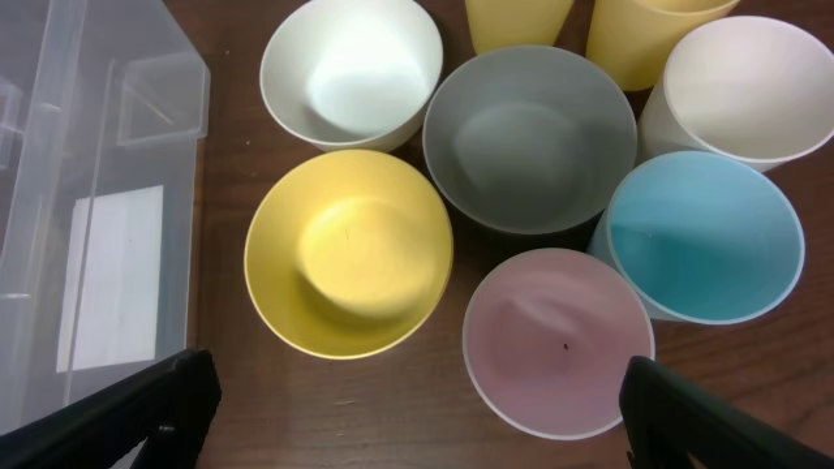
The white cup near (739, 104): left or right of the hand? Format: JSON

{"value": "right"}

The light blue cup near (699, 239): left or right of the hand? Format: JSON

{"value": "right"}

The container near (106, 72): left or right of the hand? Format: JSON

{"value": "left"}

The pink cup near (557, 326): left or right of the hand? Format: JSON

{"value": "right"}

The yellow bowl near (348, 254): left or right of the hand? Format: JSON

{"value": "left"}

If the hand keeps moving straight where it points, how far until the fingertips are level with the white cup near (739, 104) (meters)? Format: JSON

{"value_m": 0.175}

